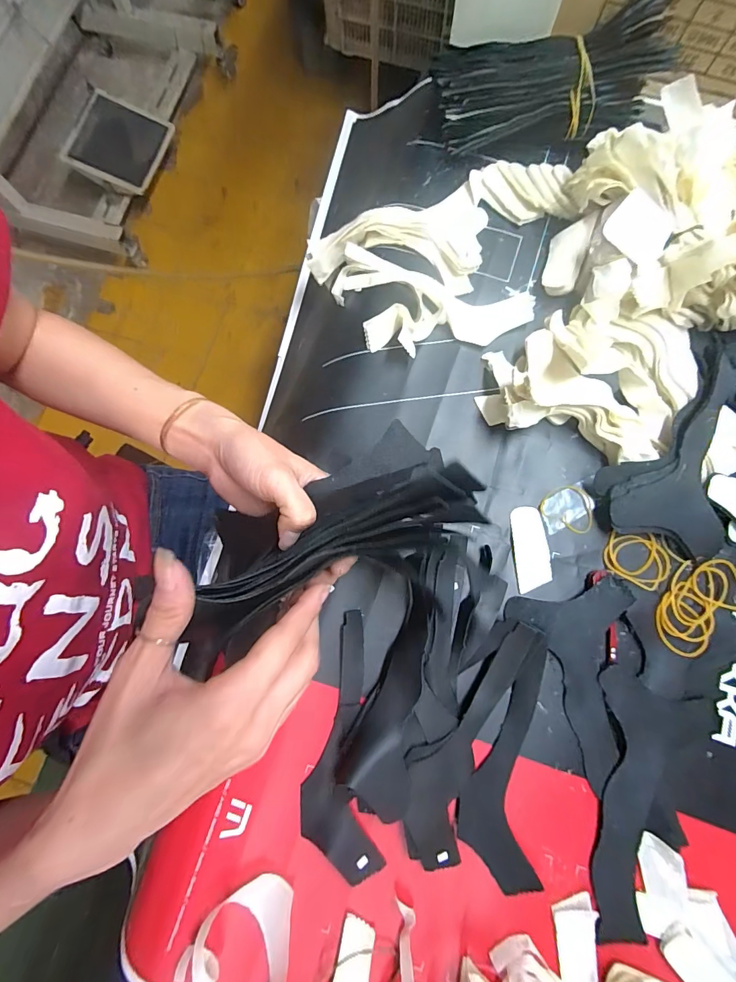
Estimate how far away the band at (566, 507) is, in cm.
33.9
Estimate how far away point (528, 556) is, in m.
0.33
